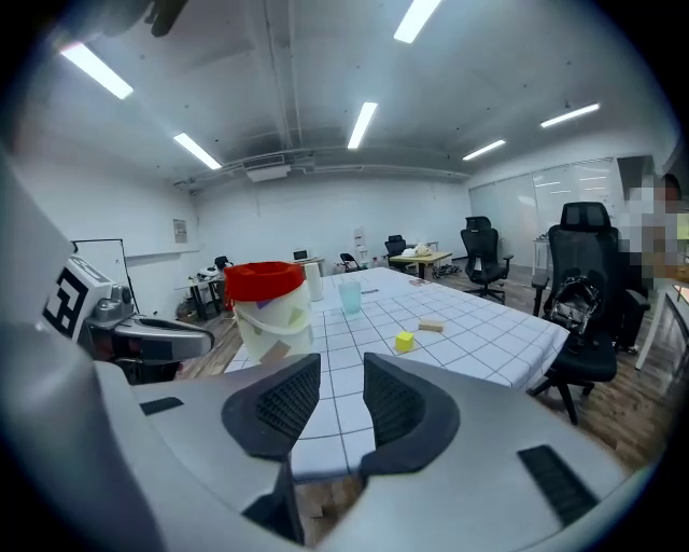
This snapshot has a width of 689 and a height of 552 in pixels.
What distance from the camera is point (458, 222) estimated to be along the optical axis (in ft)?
14.431

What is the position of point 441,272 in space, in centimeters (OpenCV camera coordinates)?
(229.4, -1.9, 339.5)

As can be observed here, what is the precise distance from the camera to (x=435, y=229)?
14.101 ft

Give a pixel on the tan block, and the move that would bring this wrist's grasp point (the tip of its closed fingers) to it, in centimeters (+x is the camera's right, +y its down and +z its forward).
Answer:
(431, 325), offset (23.6, 8.1, 27.1)

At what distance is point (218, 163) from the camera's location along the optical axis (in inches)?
85.68

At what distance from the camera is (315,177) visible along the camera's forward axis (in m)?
3.732

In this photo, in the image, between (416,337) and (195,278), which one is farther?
(195,278)

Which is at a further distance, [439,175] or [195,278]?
[439,175]

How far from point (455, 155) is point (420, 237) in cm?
265.2

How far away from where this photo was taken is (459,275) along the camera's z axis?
3.223 meters

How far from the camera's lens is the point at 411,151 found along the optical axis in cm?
359.1

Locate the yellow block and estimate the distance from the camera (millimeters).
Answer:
(405, 341), 322 millimeters

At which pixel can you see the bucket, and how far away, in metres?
[269, 306], 0.301 metres

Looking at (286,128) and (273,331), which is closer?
(273,331)

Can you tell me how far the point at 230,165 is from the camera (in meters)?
2.764

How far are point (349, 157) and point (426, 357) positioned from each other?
172.98 inches

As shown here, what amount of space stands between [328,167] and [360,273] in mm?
3256

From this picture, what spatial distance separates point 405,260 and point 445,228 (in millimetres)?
3587

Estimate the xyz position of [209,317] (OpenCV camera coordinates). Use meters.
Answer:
(-2.667, 0.895, 2.684)

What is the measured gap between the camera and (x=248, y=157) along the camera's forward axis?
2.614 meters
